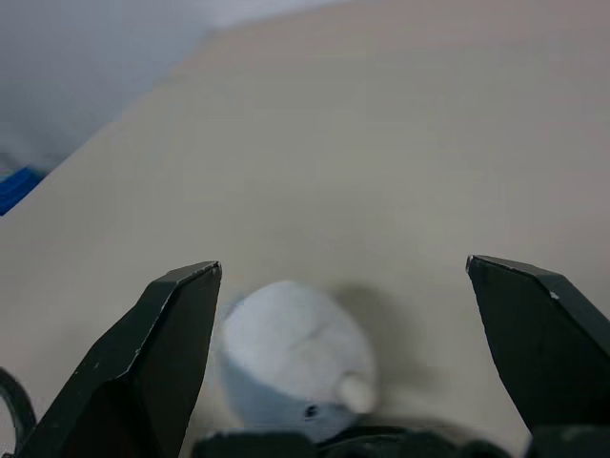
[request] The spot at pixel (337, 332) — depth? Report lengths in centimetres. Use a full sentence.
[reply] The estimated depth of the spot at pixel (337, 332) from the camera is 16.5 cm.
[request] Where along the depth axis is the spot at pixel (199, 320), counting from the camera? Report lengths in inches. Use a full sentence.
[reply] The spot at pixel (199, 320) appears at a camera distance of 3.4 in.
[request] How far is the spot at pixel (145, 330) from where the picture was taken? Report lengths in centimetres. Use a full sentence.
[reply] The range from the camera to the spot at pixel (145, 330) is 6.5 cm.
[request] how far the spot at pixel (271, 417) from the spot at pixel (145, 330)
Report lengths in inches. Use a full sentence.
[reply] The direct distance between the spot at pixel (271, 417) and the spot at pixel (145, 330) works out to 4.3 in.
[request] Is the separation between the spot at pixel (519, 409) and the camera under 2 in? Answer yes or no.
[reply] no
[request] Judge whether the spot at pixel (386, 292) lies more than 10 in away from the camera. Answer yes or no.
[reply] no
